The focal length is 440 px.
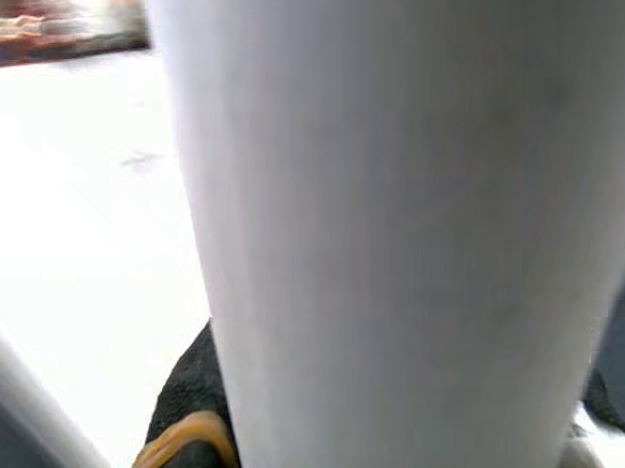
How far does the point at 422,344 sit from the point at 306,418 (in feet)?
0.069

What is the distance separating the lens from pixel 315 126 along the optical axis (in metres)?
0.044

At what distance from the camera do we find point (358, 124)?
4.4 cm

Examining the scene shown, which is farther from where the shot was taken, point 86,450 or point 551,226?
point 86,450

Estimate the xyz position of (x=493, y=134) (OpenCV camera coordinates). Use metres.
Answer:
(0.018, -0.010, 0.043)

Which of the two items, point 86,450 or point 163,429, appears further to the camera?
point 86,450

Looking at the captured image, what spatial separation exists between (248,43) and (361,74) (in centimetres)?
1.2

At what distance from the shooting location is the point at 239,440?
67 millimetres

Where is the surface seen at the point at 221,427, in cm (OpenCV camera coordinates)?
(-1.3, 2.9, 6.4)

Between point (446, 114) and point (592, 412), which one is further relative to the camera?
point (592, 412)

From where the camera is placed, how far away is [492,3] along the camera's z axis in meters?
0.037

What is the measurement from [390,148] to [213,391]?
0.149 ft

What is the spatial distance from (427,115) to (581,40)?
15 millimetres

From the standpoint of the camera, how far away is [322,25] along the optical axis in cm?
4.1

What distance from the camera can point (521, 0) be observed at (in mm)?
37

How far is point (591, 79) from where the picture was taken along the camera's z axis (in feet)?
0.135

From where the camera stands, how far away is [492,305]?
5.0 cm

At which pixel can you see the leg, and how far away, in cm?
(402, 232), 4.7 cm
